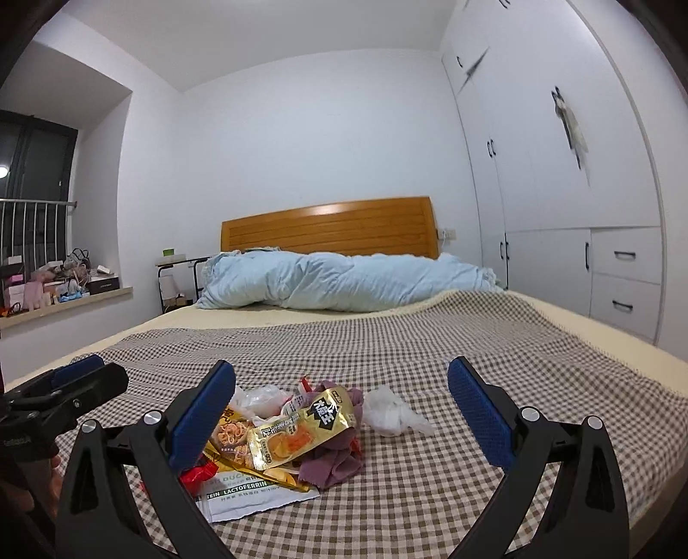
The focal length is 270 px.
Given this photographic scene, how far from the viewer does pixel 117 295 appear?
4.612 feet

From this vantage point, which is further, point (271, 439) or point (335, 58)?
point (335, 58)

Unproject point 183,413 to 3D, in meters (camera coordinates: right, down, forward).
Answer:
(-0.052, 0.042, 0.068)

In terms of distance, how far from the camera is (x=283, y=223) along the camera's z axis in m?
2.047

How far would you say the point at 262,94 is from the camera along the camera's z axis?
198.5 cm

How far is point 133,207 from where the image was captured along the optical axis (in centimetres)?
156.4

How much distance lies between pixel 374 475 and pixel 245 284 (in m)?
1.130

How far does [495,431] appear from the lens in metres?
0.065

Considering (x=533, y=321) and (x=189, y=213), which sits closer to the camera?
(x=533, y=321)

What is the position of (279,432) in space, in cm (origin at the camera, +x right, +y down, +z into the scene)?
(-7.0, 16.6, 26.0)

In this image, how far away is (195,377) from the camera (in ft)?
1.604

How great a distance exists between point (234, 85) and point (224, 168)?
0.996m

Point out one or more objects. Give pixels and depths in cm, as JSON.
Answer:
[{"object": "crumpled white tissue", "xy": [394, 411], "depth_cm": 30.1}]

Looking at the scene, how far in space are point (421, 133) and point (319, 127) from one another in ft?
2.887

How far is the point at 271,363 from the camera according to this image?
0.555 metres

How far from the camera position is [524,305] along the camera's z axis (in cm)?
62.0

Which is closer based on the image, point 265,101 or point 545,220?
point 545,220

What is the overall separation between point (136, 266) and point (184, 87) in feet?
6.817
